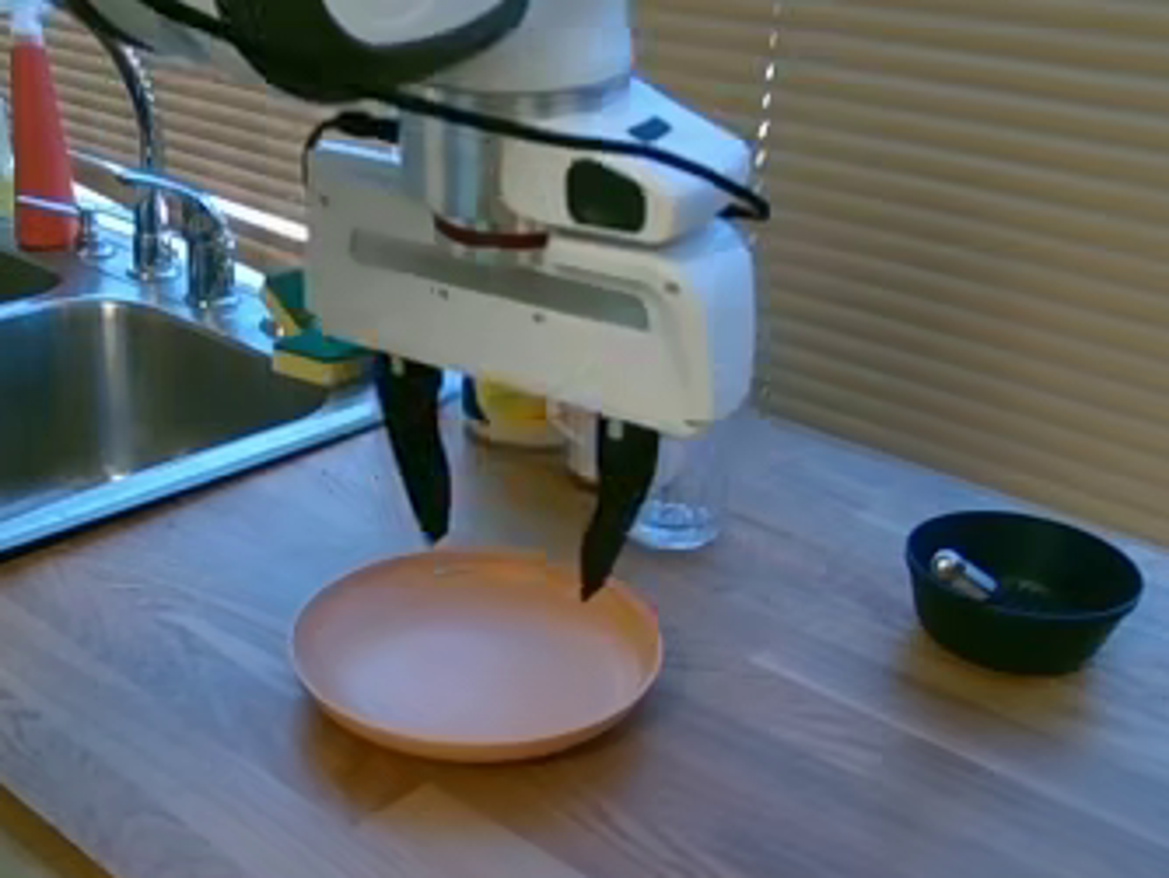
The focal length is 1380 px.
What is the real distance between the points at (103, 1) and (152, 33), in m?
0.027
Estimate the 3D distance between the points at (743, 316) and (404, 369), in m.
0.158
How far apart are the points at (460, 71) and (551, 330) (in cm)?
10.4
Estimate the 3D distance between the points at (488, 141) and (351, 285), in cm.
11.9
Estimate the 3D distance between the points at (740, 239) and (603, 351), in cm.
6.4
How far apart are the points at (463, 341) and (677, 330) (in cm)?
10.0
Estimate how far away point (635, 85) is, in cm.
49.9
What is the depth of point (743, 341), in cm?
50.9
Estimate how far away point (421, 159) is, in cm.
50.0
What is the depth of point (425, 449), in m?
0.617
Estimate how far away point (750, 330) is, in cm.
51.2
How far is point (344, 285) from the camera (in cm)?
58.6
